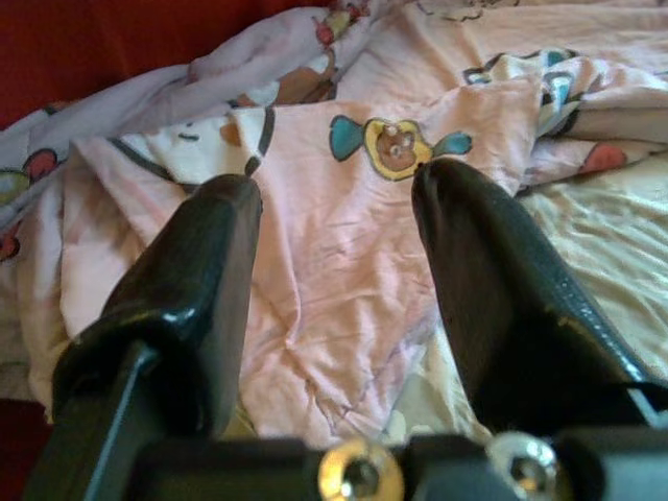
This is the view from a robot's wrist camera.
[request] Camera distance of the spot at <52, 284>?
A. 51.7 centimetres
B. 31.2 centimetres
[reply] B. 31.2 centimetres
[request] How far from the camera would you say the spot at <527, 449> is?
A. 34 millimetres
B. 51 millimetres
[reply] B. 51 millimetres
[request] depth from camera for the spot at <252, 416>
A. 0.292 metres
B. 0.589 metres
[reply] A. 0.292 metres
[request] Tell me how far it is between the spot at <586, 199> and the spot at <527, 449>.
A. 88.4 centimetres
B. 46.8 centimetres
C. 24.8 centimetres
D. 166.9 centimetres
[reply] B. 46.8 centimetres
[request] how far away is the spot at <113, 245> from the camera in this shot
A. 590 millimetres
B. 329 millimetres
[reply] B. 329 millimetres
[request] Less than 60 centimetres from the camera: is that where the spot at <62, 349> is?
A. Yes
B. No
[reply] A. Yes
